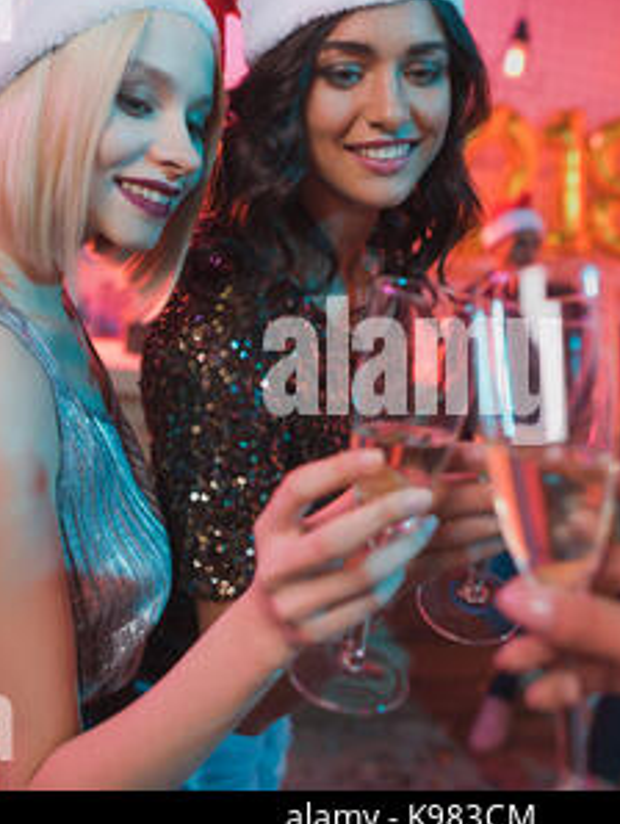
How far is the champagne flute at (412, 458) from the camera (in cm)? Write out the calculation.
Endpoints: (434, 281), (346, 712)
True size ~ 34.3 cm
Size in pixels = sqrt((434 - 346)**2 + (712 - 281)**2) = 440 px
Focal length ~ 790 px
Depth = focal length * true size / size in pixels = 790 * 34.3 / 440 = 61.6 cm
